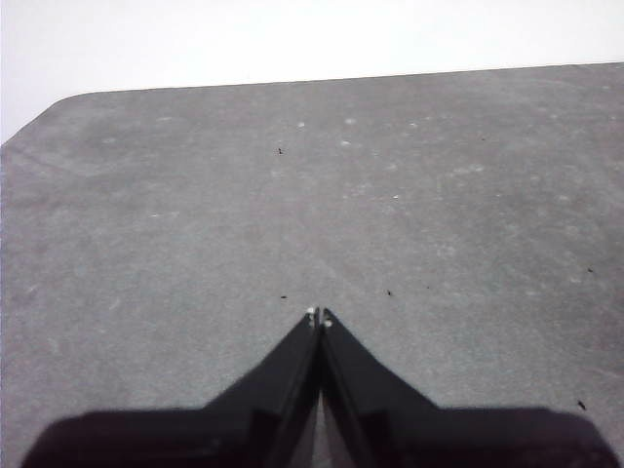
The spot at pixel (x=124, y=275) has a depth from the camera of 336mm.
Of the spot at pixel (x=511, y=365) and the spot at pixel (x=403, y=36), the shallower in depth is the spot at pixel (x=511, y=365).
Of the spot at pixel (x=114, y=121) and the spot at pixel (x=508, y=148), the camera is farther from the spot at pixel (x=114, y=121).
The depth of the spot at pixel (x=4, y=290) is 327mm.
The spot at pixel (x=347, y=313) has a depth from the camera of 294mm.
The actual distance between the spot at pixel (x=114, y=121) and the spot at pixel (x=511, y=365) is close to 588mm.
